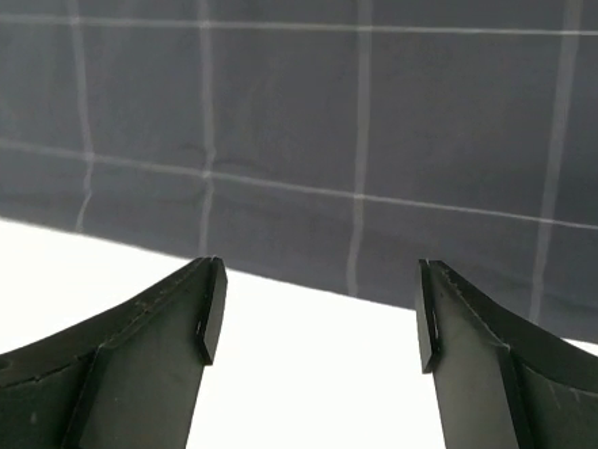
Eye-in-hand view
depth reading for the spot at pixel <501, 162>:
25.9 cm
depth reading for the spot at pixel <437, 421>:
32.1 cm
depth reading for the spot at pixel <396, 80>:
27.0 cm
